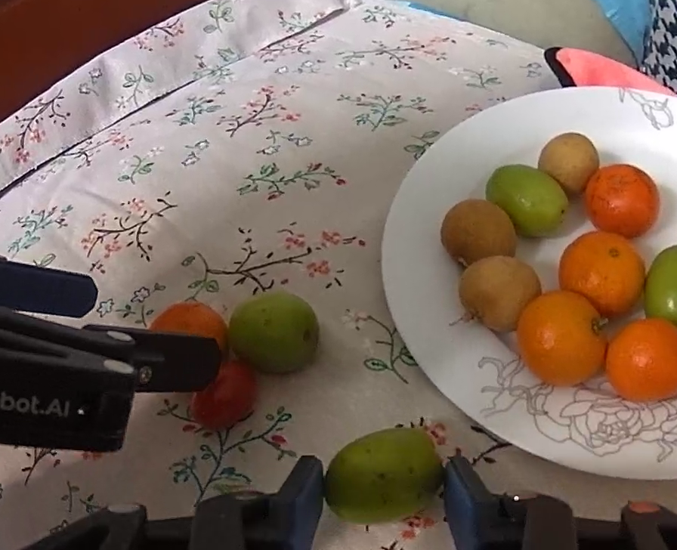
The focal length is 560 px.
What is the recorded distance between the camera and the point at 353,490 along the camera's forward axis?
13.5 centimetres

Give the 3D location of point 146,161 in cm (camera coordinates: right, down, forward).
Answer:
(-11.7, -7.1, 32.5)

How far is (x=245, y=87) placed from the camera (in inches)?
14.64

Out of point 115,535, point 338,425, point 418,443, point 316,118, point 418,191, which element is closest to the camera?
point 115,535

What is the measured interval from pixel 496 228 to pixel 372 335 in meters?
0.063

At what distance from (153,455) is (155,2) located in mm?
366

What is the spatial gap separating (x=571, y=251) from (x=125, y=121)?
32.2 cm

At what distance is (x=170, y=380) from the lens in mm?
162

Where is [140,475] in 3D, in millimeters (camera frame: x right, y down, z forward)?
(-75, 72, 190)

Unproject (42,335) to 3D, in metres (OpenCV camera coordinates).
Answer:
(-0.071, 0.013, 0.121)

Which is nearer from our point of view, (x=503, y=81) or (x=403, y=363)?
(x=403, y=363)

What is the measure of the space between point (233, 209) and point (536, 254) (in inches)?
5.80

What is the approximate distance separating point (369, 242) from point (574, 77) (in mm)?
154

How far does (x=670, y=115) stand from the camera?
0.790ft

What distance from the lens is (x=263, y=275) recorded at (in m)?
0.242

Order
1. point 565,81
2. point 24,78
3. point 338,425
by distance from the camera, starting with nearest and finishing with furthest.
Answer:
point 338,425
point 565,81
point 24,78

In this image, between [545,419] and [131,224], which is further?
[131,224]

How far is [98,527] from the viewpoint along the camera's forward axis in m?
0.077

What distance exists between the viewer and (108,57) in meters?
0.380

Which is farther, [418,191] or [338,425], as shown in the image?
[418,191]

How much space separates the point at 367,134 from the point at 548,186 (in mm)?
129

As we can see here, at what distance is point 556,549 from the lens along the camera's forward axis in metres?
0.070

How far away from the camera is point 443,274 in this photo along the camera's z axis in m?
0.219
